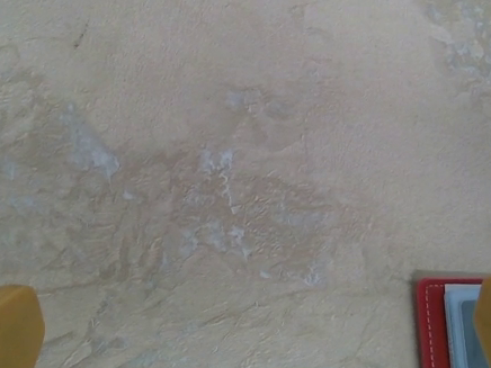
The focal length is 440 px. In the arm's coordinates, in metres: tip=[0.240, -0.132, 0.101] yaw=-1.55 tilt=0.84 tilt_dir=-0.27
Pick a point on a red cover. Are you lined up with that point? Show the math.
Red cover: at (430, 288)
Going straight down, the gripper lands at: (186, 295)
Offset right in the picture ≈ 0.107 m
Offset up in the picture ≈ 0.002 m
Picture right, in the arm's axes = (cos(yaw), sin(yaw)) = (cos(-1.55), sin(-1.55)) = (0.021, -1.000)
Picture up, in the arm's axes = (-sin(yaw), cos(yaw)) = (1.000, 0.021)
Move = offset right × picture right + offset up × picture up = 0.107 × (0.021, -1.000) + 0.002 × (1.000, 0.021) = (0.004, -0.107) m
Goal = tip + move = (0.240, -0.132) + (0.004, -0.107) = (0.244, -0.239) m
Length of the move = √(0.004² + (-0.107)²) = 0.107 m
Lined up (within 0.02 m)? 0.107 ≥ 0.02, so no
